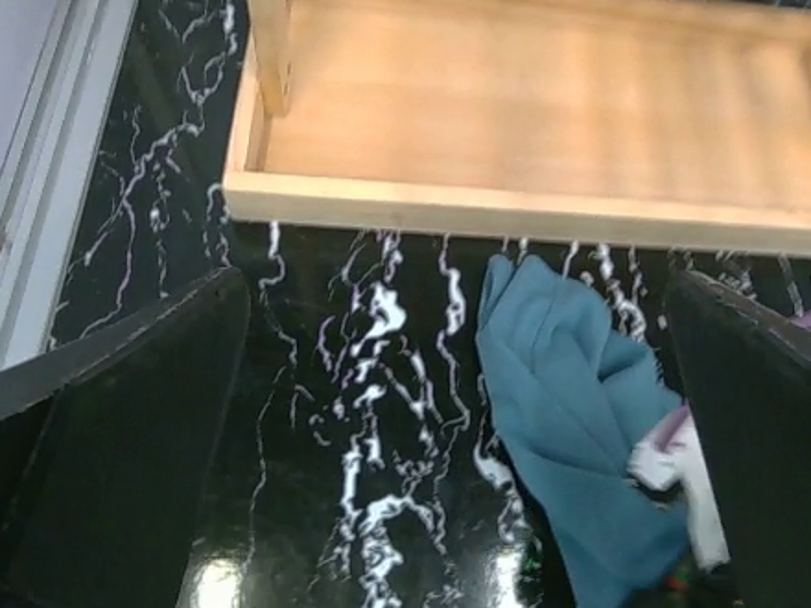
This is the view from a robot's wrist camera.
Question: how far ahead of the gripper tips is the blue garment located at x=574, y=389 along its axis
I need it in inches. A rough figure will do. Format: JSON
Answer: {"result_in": 6}

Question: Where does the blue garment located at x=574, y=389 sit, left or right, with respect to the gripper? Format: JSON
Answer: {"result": "right"}

